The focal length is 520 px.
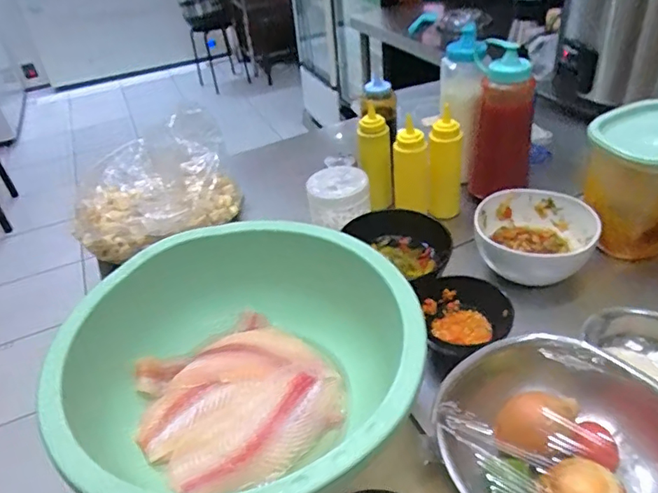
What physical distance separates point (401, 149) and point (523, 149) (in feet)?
0.629

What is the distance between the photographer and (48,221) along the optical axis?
93.71 inches

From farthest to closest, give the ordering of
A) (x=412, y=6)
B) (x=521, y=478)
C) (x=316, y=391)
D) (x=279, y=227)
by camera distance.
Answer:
(x=412, y=6)
(x=279, y=227)
(x=316, y=391)
(x=521, y=478)

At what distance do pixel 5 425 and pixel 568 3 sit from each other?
1916 mm

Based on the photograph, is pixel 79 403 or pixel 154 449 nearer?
pixel 154 449

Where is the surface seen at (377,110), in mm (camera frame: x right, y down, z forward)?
(74, -208, 794)

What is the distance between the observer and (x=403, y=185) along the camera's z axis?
2.528 ft

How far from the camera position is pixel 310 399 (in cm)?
54.0

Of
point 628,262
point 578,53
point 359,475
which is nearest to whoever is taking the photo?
point 359,475

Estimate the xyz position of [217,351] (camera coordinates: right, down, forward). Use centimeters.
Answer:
(-12.4, 11.7, 57.7)

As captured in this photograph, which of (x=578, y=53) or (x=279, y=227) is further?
(x=578, y=53)

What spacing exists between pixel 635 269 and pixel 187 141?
2.012ft

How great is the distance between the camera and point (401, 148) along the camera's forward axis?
72.9cm

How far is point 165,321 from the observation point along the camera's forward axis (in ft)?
2.063

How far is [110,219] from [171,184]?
4.27 inches

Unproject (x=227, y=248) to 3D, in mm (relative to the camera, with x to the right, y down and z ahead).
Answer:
(-120, 2, 614)

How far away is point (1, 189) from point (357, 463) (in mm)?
2592

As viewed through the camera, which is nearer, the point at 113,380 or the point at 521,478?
the point at 521,478

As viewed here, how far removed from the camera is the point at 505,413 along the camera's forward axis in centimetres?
49.8

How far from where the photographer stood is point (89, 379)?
63.0 cm

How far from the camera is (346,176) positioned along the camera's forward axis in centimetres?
74.5

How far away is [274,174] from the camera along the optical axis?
96.4cm

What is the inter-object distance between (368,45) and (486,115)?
1.161 m
